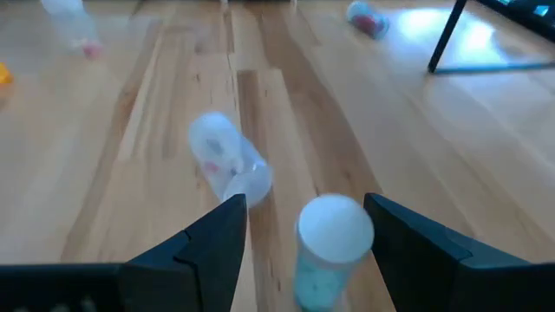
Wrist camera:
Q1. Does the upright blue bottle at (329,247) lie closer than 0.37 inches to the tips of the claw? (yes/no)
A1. no

